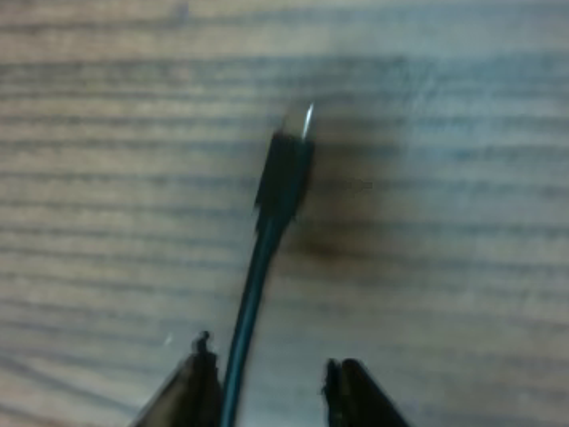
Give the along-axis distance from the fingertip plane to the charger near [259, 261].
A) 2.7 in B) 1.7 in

B

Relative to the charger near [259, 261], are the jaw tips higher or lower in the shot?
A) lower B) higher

A

